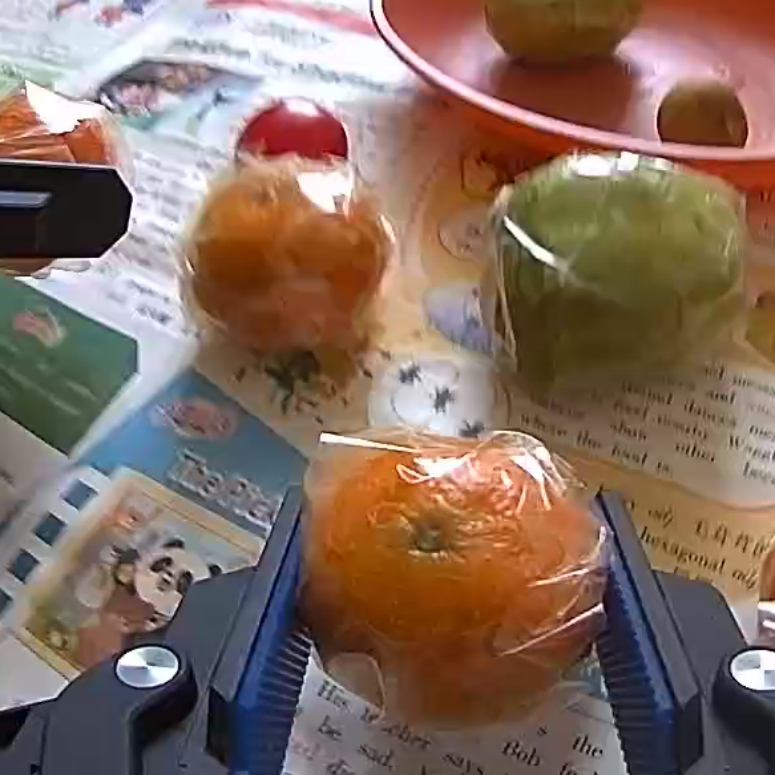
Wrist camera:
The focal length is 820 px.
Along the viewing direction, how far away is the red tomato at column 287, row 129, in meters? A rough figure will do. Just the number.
0.19

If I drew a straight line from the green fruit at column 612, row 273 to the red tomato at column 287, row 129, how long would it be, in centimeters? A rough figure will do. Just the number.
9

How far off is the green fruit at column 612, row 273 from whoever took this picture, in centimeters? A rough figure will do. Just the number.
14

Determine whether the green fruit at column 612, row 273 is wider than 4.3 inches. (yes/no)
No

